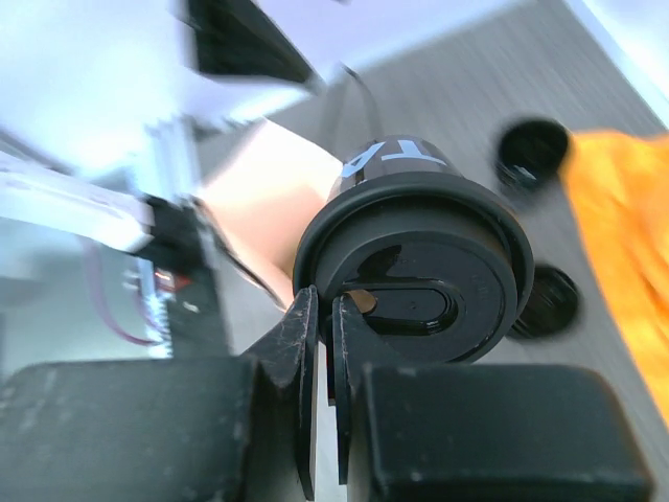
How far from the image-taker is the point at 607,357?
1.627 feet

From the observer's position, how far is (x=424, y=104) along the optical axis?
2.242 ft

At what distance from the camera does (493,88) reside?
66.2cm

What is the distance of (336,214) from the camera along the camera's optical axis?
0.137 metres

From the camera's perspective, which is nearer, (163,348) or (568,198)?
(568,198)

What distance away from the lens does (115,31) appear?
2.053 ft

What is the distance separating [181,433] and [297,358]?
0.054 m

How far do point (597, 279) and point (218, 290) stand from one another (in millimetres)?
542

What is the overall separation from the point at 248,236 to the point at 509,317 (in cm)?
28.1

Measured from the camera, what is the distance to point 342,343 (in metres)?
0.092

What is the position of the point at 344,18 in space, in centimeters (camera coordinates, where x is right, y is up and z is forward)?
(1.5, 41.2, 72.1)

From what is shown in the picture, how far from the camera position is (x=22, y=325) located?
0.716m

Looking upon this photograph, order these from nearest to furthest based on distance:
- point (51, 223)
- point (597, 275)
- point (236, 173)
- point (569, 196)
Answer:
point (236, 173)
point (51, 223)
point (597, 275)
point (569, 196)

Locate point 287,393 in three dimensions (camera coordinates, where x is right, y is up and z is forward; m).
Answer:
(-0.007, -0.022, 0.064)

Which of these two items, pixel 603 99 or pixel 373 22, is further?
pixel 373 22

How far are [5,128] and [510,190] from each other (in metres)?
0.838

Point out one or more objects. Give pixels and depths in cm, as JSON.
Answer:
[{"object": "coffee", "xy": [418, 283], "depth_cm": 13.6}]

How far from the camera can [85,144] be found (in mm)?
800
